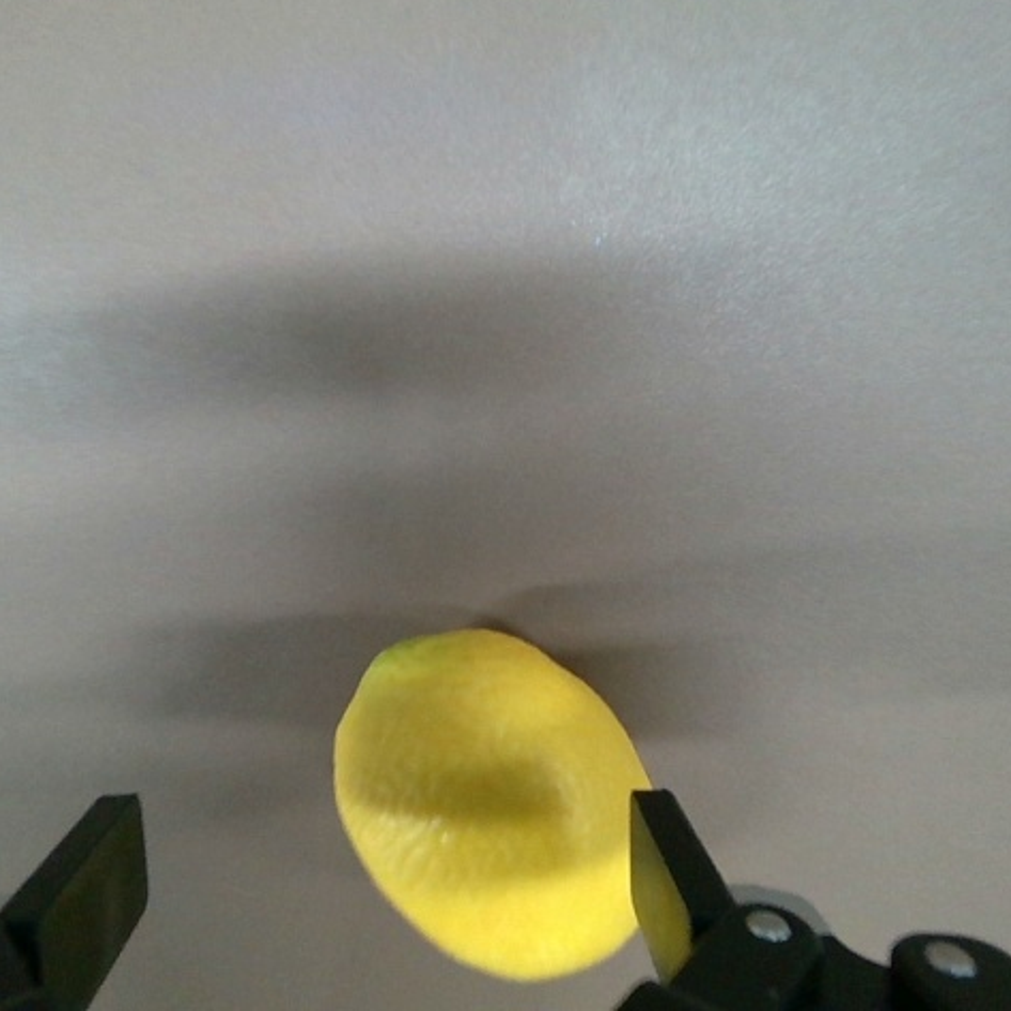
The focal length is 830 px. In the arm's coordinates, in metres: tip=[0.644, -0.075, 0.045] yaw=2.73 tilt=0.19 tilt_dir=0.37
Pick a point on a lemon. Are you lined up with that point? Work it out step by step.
Lemon: pixel (488, 774)
Going straight down, the gripper lands at: (397, 774)
Error right in the picture ≈ 0.019 m
Error up in the picture ≈ 0.002 m
Picture right, in the arm's axes = (cos(yaw), sin(yaw)) = (cos(2.73), sin(2.73)) = (-0.916, 0.400)
Picture up, in the arm's axes = (-sin(yaw), cos(yaw)) = (-0.400, -0.916)
Move = error right · picture right + error up · picture up = 0.019 · (-0.916, 0.400) + 0.002 · (-0.400, -0.916) = (-0.018, 0.006) m
Goal = tip + move = (0.644, -0.075) + (-0.018, 0.006) = (0.626, -0.069) m
Distance to move = √((-0.018)² + 0.006²) = 0.019 m
Lined up (within 0.02 m)? 0.019 < 0.02, so yes
